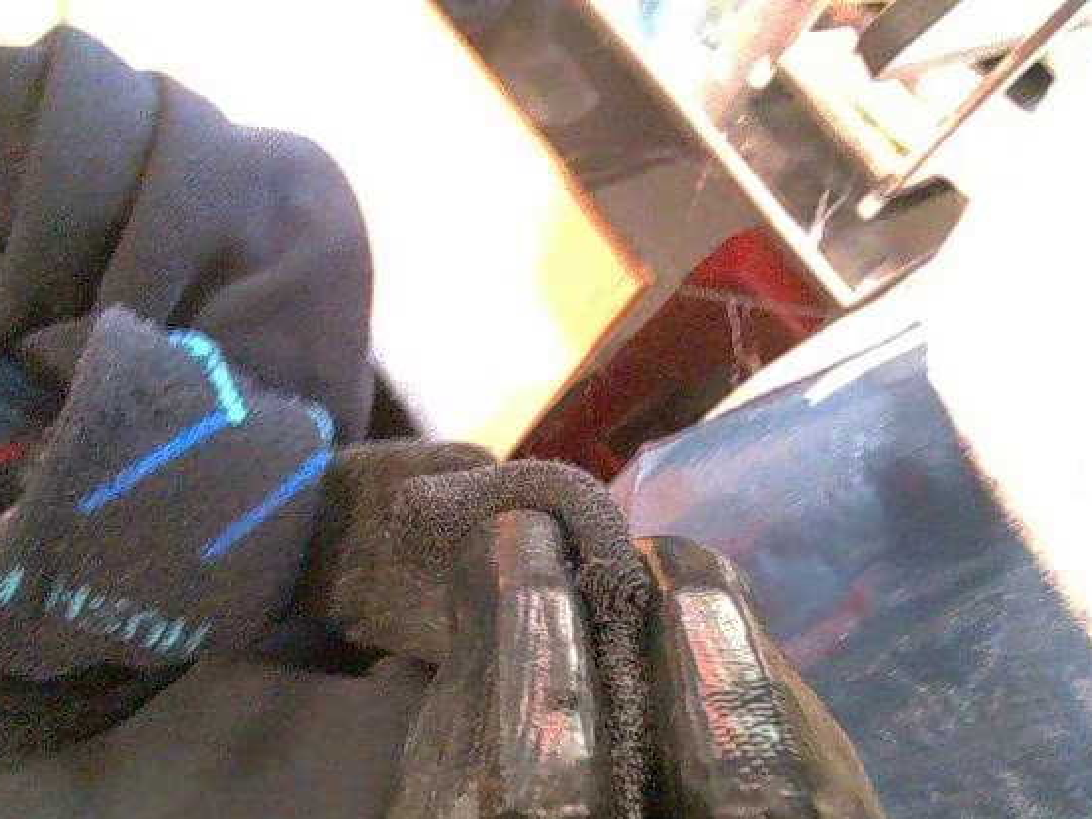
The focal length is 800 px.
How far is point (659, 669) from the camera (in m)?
0.070
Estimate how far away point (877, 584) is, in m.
0.338
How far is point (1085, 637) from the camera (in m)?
0.281
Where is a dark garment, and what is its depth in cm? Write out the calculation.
Location: (181, 495)
Edge pixels: (82, 667), (238, 372)
Span in the image = √((238 − 82)² + (667 − 372)²) = 334 px
True span ≈ 4.9 cm
Distance = focal length × true span / span in the image = 800 × 4.9 / 334 = 11.7 cm
